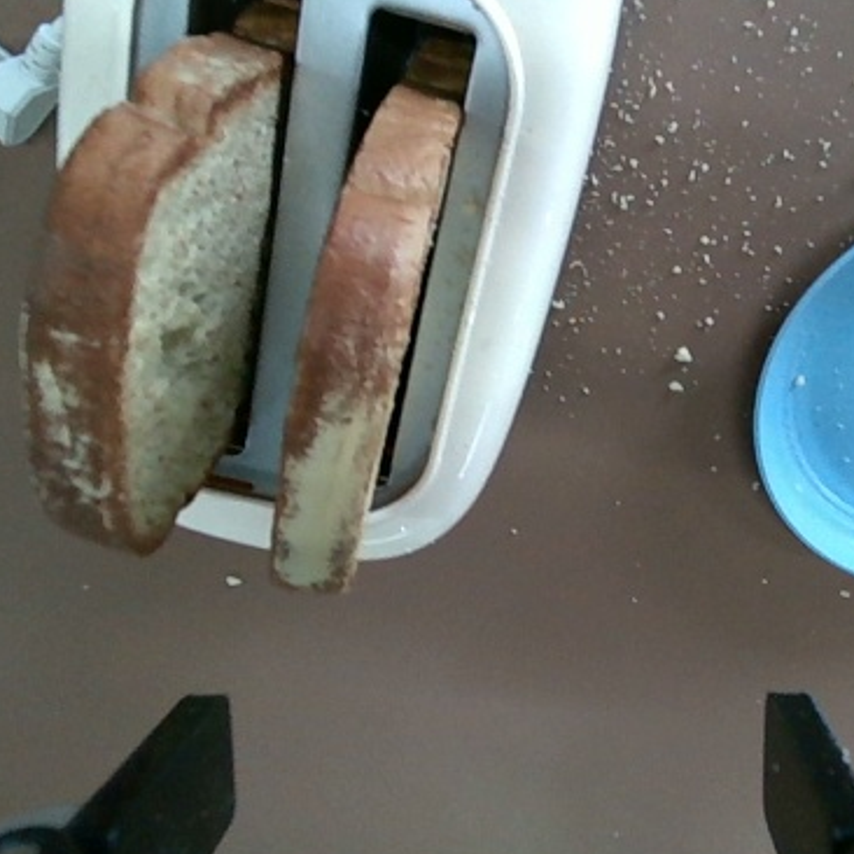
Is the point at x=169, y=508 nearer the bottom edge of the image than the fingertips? No.
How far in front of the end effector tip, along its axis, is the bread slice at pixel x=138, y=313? Around 9 mm.
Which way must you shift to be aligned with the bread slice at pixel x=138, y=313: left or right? Left.
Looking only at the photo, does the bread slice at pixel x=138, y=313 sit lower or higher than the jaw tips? Higher.
